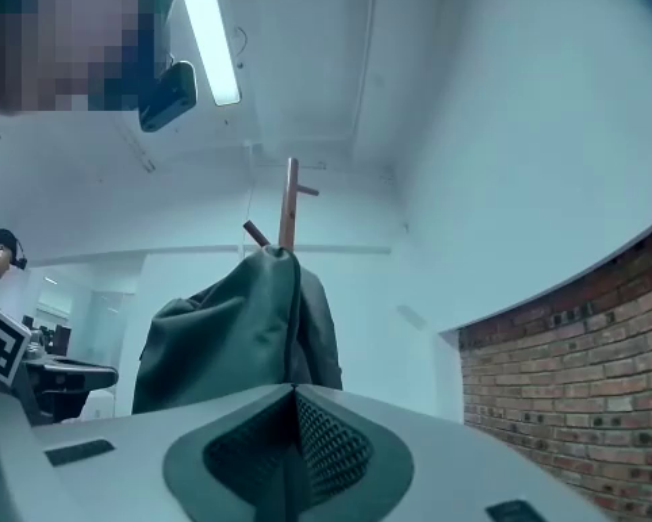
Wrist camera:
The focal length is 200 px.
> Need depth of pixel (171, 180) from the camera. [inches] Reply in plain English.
In camera coordinates, pixel (171, 180) has a depth of 70.2 in.
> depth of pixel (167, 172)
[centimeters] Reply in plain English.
Pixel (167, 172) sits 183.9 cm from the camera.
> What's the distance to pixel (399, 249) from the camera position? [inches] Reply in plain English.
From where the picture was taken, pixel (399, 249) is about 61.1 in away.
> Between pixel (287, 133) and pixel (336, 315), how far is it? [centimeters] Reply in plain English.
The segment joining pixel (336, 315) and pixel (287, 133) has a length of 161.1 cm.
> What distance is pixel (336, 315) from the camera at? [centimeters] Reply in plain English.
From the lens, pixel (336, 315) is about 130.6 cm away.
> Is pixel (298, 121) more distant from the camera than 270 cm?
no
